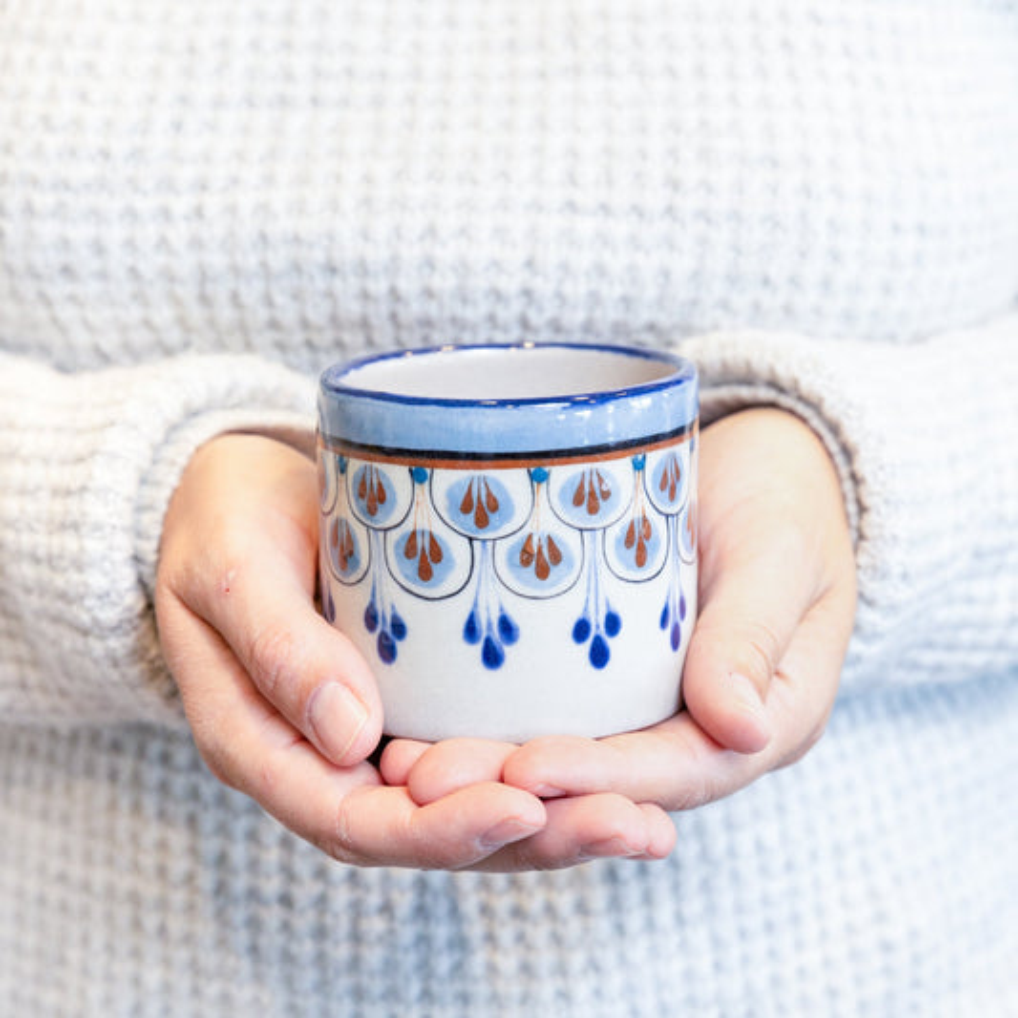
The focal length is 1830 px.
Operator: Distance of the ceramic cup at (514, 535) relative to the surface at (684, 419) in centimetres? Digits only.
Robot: 5
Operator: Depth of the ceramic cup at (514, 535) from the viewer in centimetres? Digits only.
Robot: 40
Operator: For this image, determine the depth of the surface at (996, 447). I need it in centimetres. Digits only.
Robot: 53
